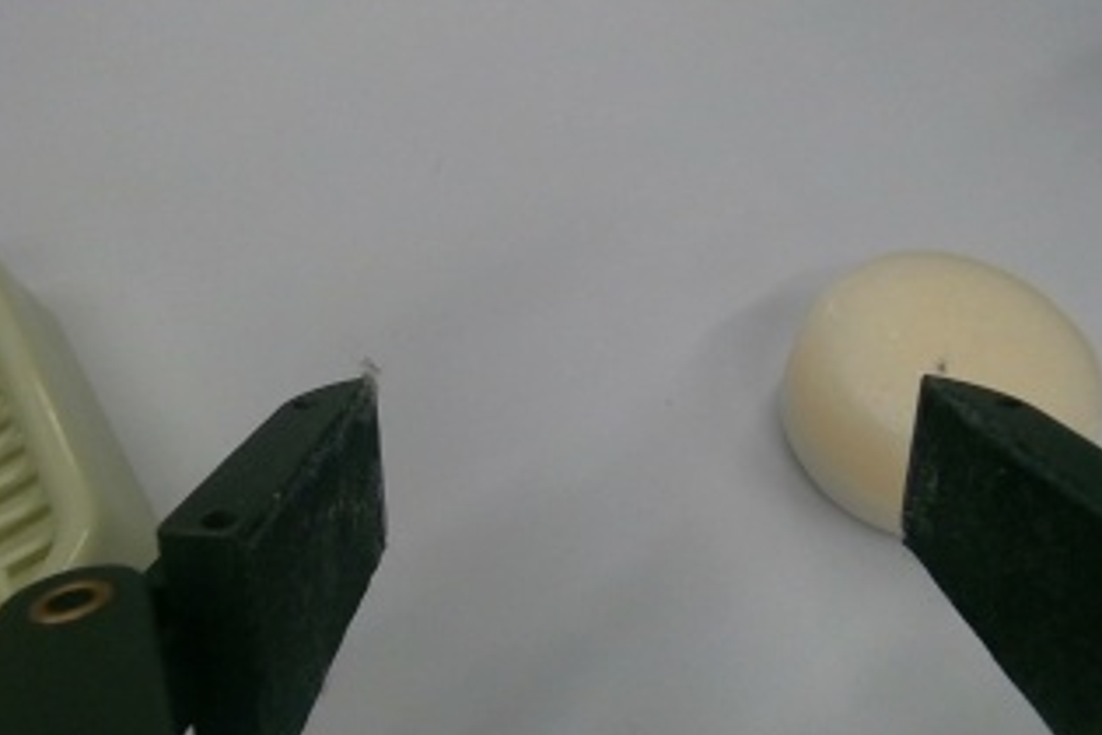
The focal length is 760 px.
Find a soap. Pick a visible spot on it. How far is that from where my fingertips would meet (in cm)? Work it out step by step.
Where the fingertips would meet: pixel (635, 425), depth ≈ 11.2 cm
Soap: pixel (925, 313), depth ≈ 16.8 cm
Forward = object depth - fingertip depth = 16.8 - 11.2 = 5.6 cm
Right of the fingertips ≈ 7.0 cm
Down from the fingertips ≈ -2.2 cm
Distance = √(forward² + right² + down²) = √(5.6² + 7.0² + (-2.2)²) = 9.2 cm
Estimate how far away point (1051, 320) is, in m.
0.17
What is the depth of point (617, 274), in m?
0.22
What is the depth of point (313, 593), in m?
0.08
